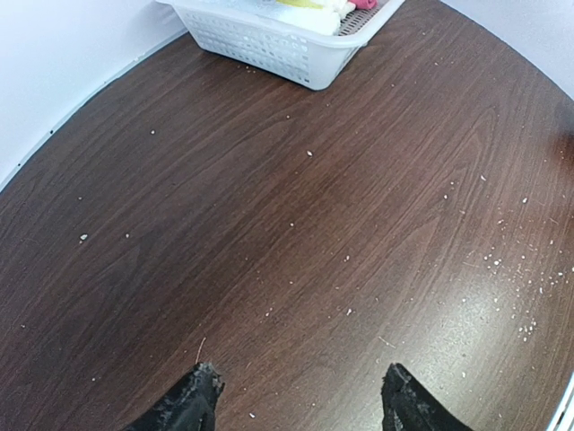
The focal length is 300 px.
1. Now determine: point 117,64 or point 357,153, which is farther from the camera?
point 117,64
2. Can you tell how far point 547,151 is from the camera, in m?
0.334 meters
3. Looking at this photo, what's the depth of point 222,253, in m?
0.263 meters
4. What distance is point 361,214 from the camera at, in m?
0.282 meters
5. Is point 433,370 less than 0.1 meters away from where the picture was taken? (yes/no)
no
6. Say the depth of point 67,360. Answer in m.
0.216 meters
